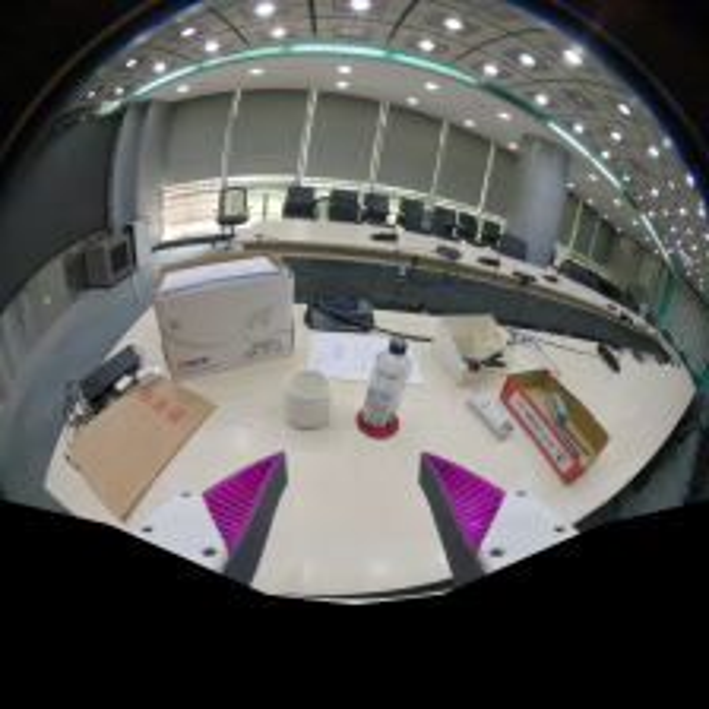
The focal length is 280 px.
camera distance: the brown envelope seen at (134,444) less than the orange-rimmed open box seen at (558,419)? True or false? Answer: true
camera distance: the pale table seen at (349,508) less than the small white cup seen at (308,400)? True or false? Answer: true
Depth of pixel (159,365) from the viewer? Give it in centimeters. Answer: approximately 58.2 centimeters
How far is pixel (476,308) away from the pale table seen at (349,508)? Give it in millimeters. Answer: approximately 2150 millimeters
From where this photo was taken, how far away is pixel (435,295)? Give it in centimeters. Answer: approximately 210.4 centimeters
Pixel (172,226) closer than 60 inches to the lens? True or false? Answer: false
